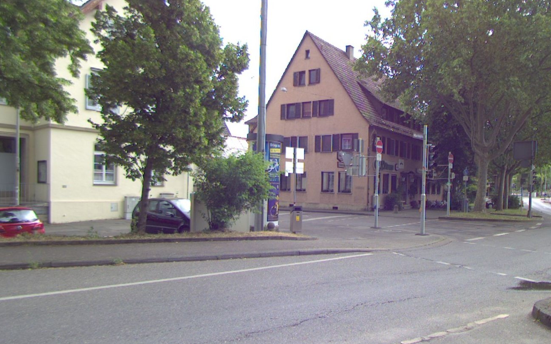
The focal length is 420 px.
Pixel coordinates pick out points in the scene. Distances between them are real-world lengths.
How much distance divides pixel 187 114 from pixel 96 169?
1468 cm

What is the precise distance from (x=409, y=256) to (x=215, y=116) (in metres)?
7.44

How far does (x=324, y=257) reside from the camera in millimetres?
9352

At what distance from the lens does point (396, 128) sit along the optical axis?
118ft

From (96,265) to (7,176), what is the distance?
61.8 feet

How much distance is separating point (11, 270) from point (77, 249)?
1542 millimetres

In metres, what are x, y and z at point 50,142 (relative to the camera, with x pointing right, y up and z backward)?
(-10.76, 1.32, -21.78)

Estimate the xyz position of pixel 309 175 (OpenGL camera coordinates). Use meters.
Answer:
(2.93, -0.25, -35.20)

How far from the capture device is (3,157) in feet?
77.0

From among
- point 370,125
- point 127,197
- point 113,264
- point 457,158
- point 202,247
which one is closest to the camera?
point 113,264

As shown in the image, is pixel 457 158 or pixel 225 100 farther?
pixel 457 158

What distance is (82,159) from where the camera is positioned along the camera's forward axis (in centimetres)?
2275

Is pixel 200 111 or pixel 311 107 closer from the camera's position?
pixel 200 111

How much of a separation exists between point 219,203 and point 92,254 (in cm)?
432

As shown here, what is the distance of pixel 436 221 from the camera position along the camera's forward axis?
71.4ft

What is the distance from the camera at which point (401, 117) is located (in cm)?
3927

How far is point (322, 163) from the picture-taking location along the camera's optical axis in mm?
34385

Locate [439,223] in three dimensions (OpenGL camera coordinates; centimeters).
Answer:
(827, -250, -2032)

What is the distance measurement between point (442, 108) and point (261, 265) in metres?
28.3

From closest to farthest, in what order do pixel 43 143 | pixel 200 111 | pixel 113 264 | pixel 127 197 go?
1. pixel 113 264
2. pixel 200 111
3. pixel 43 143
4. pixel 127 197

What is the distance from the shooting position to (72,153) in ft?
73.6

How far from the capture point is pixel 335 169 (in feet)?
110

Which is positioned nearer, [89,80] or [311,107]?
[89,80]
